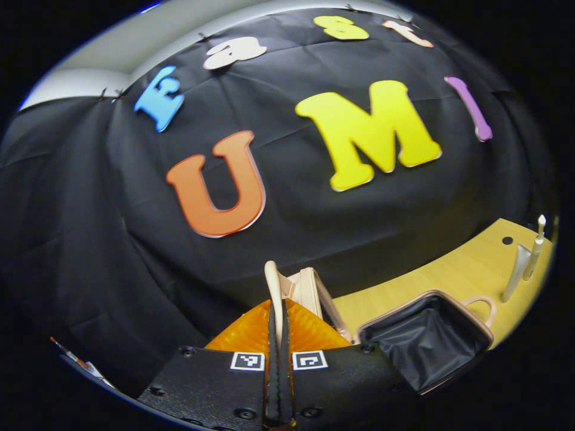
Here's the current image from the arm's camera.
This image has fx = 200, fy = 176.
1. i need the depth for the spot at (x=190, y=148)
It's about 20 inches away.
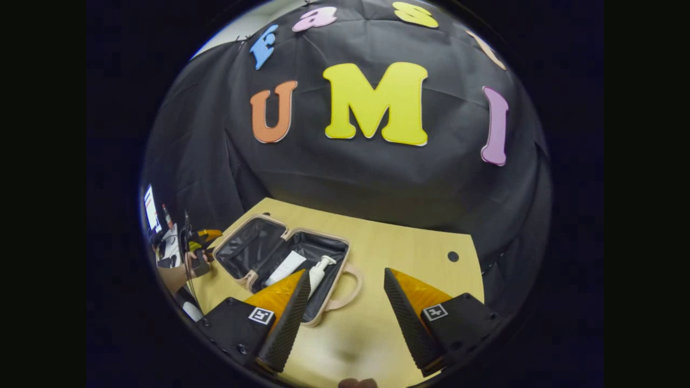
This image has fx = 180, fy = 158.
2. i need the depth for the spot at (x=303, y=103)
It's about 22 inches away.
